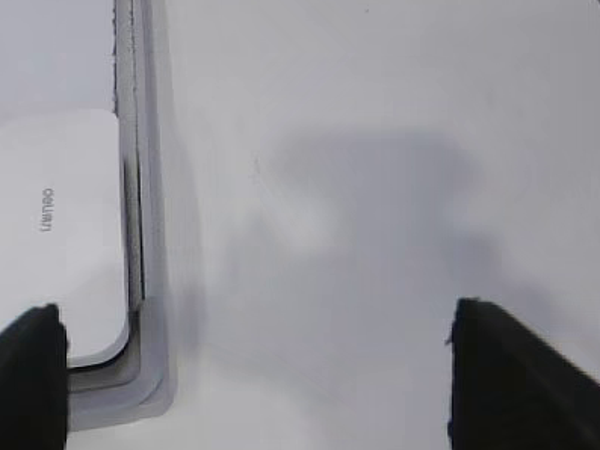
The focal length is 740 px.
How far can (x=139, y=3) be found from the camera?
17.02 inches

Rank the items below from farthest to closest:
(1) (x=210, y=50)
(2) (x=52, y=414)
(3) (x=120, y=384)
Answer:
1. (1) (x=210, y=50)
2. (3) (x=120, y=384)
3. (2) (x=52, y=414)

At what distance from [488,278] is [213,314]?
0.127 m

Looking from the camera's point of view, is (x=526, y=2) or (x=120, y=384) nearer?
(x=120, y=384)

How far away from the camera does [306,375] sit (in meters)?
0.315

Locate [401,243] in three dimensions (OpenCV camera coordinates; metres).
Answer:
(0.048, 0.009, 0.355)

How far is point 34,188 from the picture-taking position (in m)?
0.321

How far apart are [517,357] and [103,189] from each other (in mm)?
255

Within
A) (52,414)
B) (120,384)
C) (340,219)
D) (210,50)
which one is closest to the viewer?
(52,414)

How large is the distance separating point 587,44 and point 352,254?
20.7 centimetres

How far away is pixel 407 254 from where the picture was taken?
35.2 centimetres

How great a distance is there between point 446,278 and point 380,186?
0.058 m

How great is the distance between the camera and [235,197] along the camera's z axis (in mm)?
363

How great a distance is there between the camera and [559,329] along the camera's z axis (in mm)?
335

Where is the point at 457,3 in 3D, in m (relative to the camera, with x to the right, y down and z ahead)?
(0.096, -0.135, 0.455)

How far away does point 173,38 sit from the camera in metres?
0.422

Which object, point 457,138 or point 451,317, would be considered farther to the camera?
point 457,138

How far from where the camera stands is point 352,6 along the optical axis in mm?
448

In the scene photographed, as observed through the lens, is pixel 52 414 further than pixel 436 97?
No

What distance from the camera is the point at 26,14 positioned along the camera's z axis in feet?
1.384

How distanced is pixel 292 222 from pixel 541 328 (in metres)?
0.121

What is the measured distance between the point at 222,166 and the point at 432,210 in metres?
0.107

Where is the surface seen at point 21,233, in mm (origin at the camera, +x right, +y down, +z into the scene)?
(-117, 4, 308)
